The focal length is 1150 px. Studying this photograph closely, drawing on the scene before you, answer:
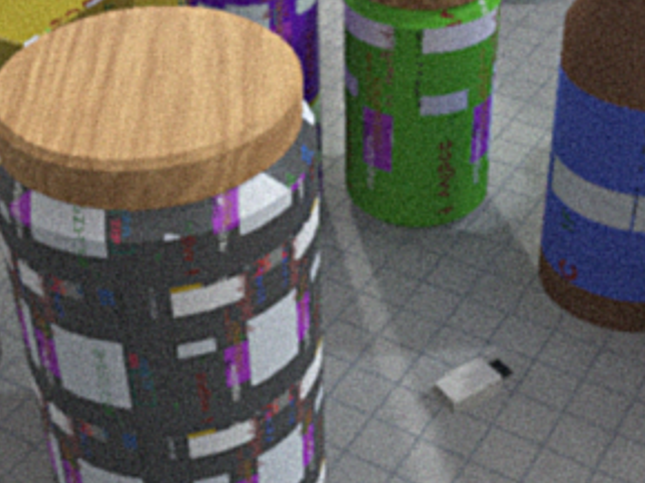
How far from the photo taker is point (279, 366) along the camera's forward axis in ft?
1.03

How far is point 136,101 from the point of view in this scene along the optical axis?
0.28 m

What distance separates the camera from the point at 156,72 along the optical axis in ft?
0.95

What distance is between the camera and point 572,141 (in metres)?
0.40
